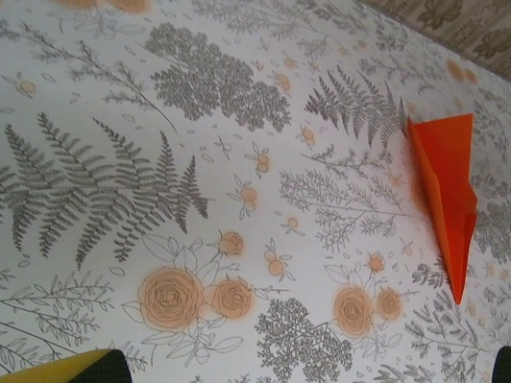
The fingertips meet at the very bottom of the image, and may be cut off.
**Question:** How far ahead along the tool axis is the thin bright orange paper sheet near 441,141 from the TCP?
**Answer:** About 34 centimeters.

